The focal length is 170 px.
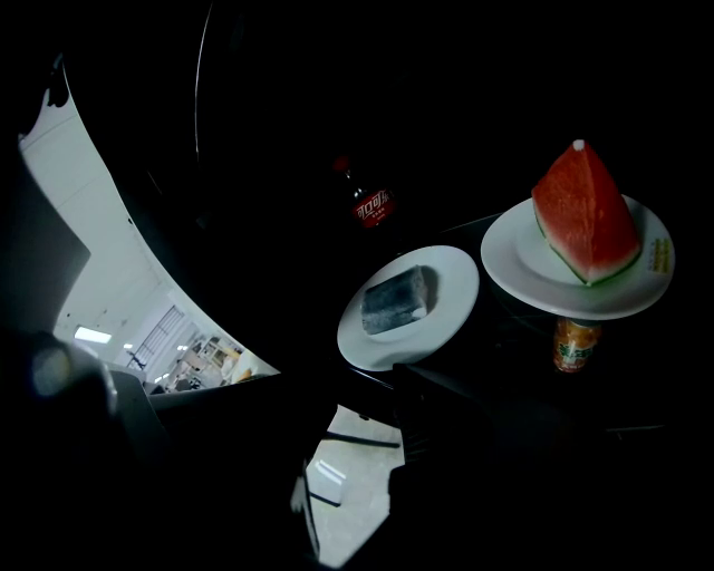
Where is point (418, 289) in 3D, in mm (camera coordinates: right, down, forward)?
(45, 6, 139)

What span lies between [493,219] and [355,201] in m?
0.164

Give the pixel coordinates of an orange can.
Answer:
(575, 344)

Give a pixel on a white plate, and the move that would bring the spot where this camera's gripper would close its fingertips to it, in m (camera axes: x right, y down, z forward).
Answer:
[441,279], offset (0.070, -0.056, 0.027)

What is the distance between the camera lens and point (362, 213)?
182mm

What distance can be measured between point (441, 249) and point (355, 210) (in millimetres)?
104

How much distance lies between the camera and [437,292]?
13.5 centimetres

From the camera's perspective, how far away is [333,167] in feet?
0.561

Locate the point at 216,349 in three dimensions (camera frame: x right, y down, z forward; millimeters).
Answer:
(-3368, 1525, 2948)

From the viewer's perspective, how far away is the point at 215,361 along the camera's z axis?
2838 mm

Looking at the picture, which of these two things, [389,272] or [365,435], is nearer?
[389,272]

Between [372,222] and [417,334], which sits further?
[372,222]

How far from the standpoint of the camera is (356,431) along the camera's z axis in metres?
0.640

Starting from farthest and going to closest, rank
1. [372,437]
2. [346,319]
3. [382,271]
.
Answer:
[372,437] > [382,271] > [346,319]

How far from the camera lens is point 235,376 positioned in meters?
1.470

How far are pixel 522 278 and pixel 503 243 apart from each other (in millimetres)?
44

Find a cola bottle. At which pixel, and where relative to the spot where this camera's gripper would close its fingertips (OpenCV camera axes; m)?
(374,206), offset (0.016, -0.135, 0.067)

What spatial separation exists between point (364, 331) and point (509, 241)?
149mm

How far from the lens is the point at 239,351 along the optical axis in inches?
68.38

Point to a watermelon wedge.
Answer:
(582,212)

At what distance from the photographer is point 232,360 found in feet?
5.503
